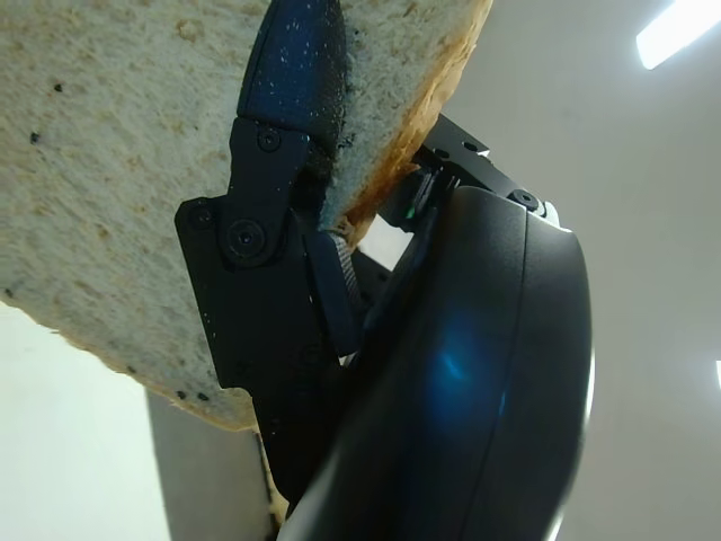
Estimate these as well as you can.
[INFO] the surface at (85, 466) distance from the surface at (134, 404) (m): 0.126
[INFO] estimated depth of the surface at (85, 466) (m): 0.429
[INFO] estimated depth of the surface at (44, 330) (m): 0.409
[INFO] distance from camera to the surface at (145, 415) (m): 0.572
